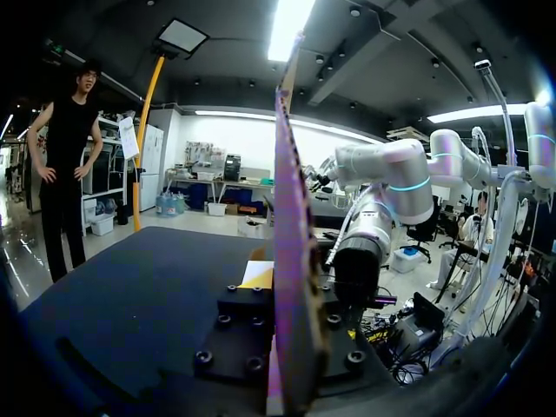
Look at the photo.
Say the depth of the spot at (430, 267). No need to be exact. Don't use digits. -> two hundred five centimetres
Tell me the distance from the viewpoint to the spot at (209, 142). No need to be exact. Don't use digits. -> four hundred forty-six centimetres
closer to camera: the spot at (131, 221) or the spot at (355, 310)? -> the spot at (355, 310)
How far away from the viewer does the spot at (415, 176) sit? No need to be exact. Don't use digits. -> twenty-nine centimetres
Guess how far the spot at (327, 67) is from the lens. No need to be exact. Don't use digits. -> two hundred fifty-eight centimetres
